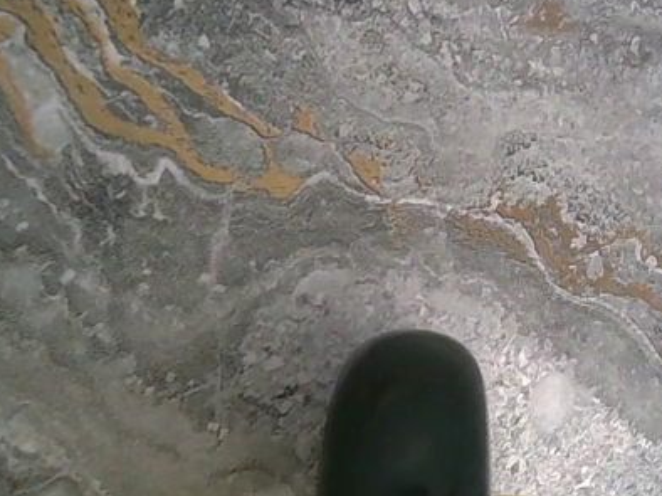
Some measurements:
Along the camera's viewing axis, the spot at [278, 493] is 107 millimeters out.
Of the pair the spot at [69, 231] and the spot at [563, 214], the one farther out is the spot at [563, 214].
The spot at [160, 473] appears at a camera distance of 100 millimeters.
